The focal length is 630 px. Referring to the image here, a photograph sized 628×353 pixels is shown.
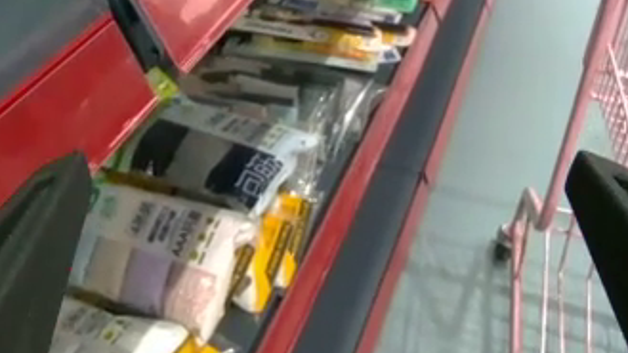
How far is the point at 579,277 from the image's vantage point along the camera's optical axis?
1314 mm

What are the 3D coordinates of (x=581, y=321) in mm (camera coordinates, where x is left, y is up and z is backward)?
(-521, -284, -1231)

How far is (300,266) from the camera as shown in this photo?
670 millimetres

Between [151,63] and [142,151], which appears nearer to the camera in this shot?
[151,63]

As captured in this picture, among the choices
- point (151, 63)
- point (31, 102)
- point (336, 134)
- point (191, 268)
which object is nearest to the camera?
point (31, 102)

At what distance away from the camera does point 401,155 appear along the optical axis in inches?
53.36

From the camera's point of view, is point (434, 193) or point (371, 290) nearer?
point (371, 290)

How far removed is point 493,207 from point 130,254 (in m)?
1.036

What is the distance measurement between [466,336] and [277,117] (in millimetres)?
660

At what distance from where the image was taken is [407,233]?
1.222 m

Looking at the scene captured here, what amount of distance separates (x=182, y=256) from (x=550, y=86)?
1508 millimetres

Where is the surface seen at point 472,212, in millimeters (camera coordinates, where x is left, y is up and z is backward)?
(-360, -85, -1433)

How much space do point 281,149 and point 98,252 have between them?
8.38 inches

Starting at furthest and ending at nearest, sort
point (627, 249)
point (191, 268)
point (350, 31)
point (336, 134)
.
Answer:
point (350, 31) > point (336, 134) > point (191, 268) > point (627, 249)

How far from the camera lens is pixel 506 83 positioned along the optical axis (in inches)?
71.53

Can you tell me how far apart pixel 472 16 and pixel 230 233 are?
1355mm

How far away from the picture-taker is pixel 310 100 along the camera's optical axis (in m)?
0.805

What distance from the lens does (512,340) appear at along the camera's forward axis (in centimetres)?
110.4

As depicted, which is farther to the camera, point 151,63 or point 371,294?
point 371,294

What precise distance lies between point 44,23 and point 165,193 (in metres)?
0.436

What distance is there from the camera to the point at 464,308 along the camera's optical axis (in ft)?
4.078

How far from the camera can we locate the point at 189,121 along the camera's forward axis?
0.692 metres

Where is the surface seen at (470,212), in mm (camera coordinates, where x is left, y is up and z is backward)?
(-356, -85, -1432)
